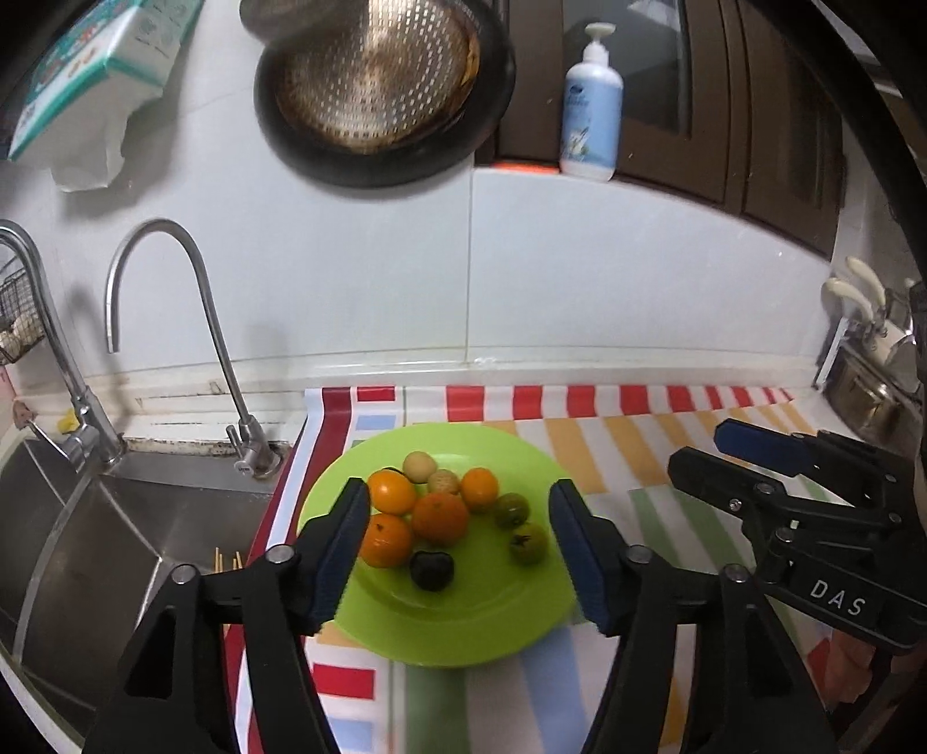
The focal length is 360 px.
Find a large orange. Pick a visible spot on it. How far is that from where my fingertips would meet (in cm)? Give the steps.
Where the fingertips would meet: pixel (458, 486), depth ≈ 13.1 cm
Large orange: pixel (439, 514), depth ≈ 23.4 cm
Forward = object depth − fingertip depth = 23.4 − 13.1 = 10.3 cm
Right of the fingertips ≈ -1.3 cm
Down from the fingertips ≈ 4.7 cm
Straight-line distance = √(forward² + right² + down²) = √(10.3² + (-1.3)² + 4.7²) = 11.4 cm
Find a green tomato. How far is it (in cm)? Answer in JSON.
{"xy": [529, 540], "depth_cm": 22.1}
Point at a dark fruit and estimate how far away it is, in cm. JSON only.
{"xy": [429, 569], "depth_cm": 20.5}
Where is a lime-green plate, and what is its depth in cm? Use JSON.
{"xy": [497, 605], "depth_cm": 20.1}
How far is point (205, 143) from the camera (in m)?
0.212
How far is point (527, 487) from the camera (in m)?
0.284
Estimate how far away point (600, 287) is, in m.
0.347
